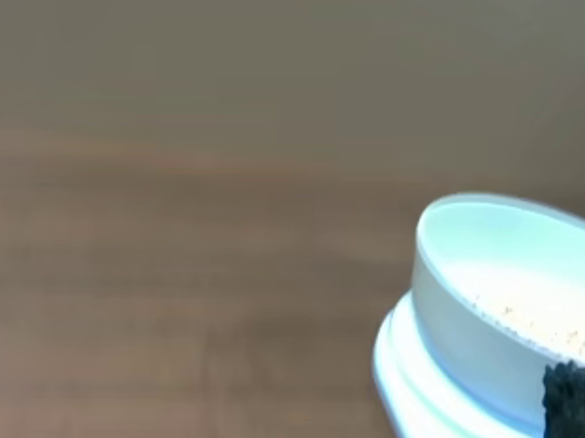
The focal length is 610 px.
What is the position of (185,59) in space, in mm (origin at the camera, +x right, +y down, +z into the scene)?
(-104, -155, 580)

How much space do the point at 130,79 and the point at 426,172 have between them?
34.6 cm

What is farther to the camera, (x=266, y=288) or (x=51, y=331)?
(x=266, y=288)

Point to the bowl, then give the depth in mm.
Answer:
(559, 314), 417 mm

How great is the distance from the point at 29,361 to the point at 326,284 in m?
0.219

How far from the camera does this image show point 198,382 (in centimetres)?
35.9

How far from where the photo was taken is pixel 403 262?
1.734 ft

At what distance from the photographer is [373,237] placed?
0.553m

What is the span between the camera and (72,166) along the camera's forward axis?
0.546 meters

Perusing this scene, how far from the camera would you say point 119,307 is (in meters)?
0.398

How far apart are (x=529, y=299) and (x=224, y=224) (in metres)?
0.243

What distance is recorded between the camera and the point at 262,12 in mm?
572

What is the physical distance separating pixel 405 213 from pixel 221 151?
20.0 cm

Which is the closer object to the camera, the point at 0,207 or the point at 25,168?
the point at 0,207

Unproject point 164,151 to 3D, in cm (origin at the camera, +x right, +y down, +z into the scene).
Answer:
(-13.0, -6.9, 61.5)

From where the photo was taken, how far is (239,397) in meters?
0.356

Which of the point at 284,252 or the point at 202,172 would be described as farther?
the point at 202,172

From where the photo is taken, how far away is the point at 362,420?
36.2cm
